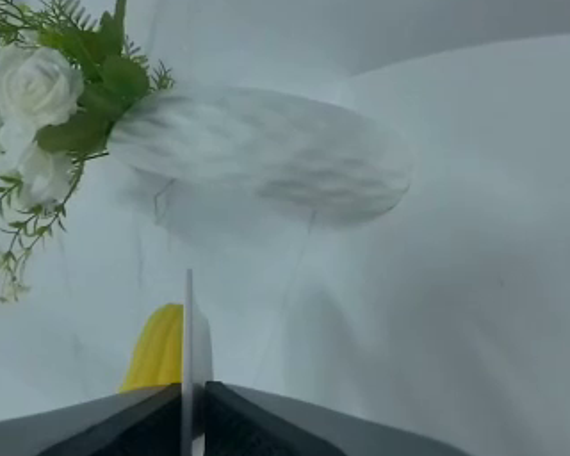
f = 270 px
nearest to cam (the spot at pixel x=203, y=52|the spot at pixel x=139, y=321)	the spot at pixel x=203, y=52
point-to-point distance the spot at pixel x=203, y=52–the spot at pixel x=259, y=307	33.0cm
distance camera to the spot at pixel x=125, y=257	30.5cm
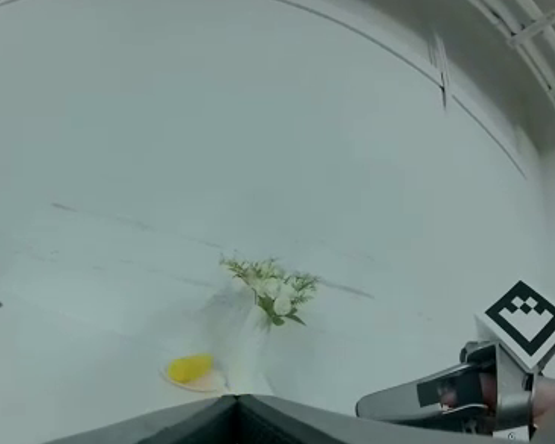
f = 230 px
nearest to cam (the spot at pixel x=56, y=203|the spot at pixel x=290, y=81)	the spot at pixel x=56, y=203
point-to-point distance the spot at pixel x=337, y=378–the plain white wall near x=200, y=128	89.4cm
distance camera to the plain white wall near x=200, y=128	66.6cm
